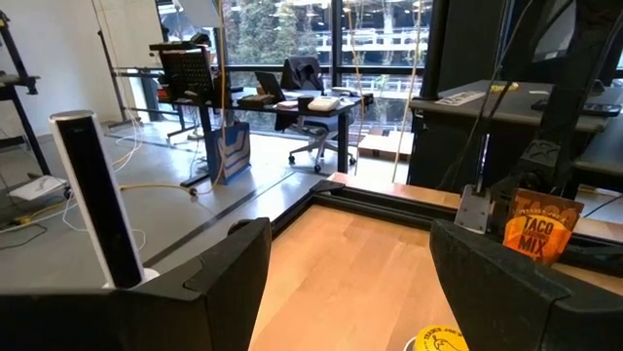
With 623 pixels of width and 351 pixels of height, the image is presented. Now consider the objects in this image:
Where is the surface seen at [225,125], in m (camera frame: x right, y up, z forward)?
(-0.775, 0.463, 2.740)

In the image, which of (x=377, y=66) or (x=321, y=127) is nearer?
(x=321, y=127)

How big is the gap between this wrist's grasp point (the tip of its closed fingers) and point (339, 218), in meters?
0.513

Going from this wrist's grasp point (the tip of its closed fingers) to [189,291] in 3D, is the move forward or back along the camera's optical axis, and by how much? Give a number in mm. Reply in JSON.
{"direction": "back", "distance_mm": 50}

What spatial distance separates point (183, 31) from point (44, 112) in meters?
1.985

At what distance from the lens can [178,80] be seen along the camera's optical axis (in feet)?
7.556

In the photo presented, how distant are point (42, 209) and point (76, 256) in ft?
3.170

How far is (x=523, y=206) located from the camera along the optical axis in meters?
0.445

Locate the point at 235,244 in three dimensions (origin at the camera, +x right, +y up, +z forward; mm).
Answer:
(-21, -17, 82)

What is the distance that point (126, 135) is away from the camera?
4.335 metres

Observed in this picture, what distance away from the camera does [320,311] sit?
0.410 metres

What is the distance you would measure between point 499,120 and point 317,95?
166.4cm

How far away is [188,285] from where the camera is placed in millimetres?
62

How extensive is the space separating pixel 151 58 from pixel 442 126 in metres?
4.096

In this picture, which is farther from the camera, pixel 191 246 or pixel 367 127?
pixel 367 127

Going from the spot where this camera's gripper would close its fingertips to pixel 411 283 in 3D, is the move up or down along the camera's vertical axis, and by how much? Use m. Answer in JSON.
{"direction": "down", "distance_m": 0.131}

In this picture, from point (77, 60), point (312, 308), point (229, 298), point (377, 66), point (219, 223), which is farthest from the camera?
point (77, 60)

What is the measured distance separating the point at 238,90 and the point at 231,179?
82.6 centimetres

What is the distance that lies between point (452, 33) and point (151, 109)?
4261 mm

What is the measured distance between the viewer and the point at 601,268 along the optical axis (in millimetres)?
457

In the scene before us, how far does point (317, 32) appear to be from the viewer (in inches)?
133.06

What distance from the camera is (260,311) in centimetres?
41.3

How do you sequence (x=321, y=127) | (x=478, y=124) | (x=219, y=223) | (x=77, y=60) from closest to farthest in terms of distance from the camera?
1. (x=478, y=124)
2. (x=219, y=223)
3. (x=321, y=127)
4. (x=77, y=60)

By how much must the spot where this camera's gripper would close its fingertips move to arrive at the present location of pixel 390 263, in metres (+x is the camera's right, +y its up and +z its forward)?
(0.109, -0.114, 0.382)

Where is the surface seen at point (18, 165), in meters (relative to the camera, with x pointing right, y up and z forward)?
(-3.086, 0.139, 3.258)

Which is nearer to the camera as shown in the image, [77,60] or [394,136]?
[394,136]

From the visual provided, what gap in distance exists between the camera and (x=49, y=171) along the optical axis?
287.3 cm
